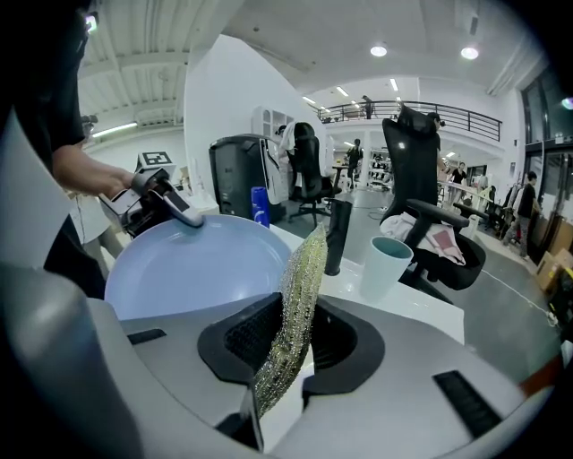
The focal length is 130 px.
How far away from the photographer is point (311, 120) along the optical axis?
312.5 centimetres

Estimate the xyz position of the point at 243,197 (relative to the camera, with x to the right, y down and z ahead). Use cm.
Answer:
(-52.2, -31.5, 131.3)

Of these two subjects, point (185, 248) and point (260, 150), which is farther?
point (260, 150)

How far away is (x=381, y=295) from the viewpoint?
220 mm

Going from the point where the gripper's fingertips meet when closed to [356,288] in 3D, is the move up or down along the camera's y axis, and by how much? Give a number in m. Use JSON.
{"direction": "down", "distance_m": 0.082}

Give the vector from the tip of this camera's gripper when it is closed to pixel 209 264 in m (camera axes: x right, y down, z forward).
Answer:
(-0.134, 0.007, 0.095)

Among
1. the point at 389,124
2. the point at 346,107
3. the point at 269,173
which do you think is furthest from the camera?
the point at 346,107

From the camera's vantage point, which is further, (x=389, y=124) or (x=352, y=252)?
(x=352, y=252)

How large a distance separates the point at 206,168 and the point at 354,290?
1768 mm

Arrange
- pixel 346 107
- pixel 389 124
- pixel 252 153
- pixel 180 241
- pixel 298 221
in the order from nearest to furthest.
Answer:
pixel 180 241 < pixel 389 124 < pixel 252 153 < pixel 298 221 < pixel 346 107

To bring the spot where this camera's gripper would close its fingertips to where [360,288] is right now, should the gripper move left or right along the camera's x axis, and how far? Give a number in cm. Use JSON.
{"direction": "right", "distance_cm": 14.9}

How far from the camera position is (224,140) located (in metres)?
1.07

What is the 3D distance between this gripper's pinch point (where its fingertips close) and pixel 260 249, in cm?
13.4

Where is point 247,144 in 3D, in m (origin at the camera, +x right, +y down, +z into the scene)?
(-0.442, -0.793, 1.125)

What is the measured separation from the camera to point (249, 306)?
0.250 ft

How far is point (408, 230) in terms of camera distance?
1.485ft

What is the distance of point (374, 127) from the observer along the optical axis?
374.5 centimetres

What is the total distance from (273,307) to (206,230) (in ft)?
0.67

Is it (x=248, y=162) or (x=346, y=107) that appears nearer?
(x=248, y=162)

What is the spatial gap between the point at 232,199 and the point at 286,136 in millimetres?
848

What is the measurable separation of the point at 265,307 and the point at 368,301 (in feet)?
0.84

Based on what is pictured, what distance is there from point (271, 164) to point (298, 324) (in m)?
1.59

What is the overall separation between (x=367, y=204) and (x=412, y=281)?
7.161ft

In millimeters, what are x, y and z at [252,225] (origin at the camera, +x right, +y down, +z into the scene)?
(-77, -5, 240)

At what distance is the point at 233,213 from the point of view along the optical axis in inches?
56.72

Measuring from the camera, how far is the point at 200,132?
1136 millimetres

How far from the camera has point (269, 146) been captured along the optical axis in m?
1.34
